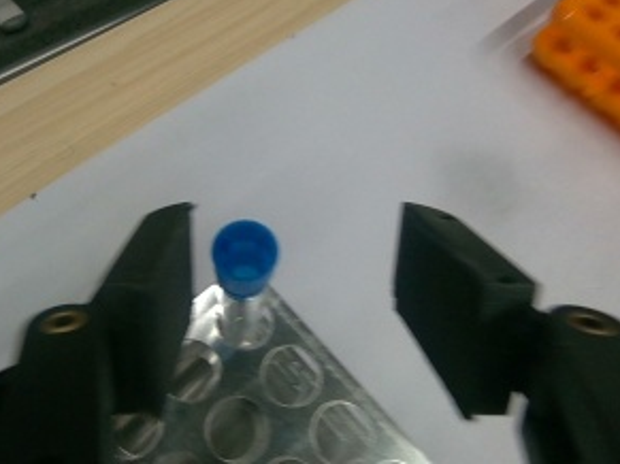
**Estimate depth: the small round blue plastic cap. Reply in plain English.**
Approximately 11.2 centimeters.

**Estimate depth: the orange rack. Reply in plain English.**
Approximately 28.0 centimeters.

**The small round blue plastic cap — how wide is it in reality? Reply in plain English.**
1.5 centimeters, roughly.

**Now find how far the small round blue plastic cap located at (246, 245) is from the orange rack located at (618, 45). Reply in plain English.**
Roughly 30.1 centimeters.

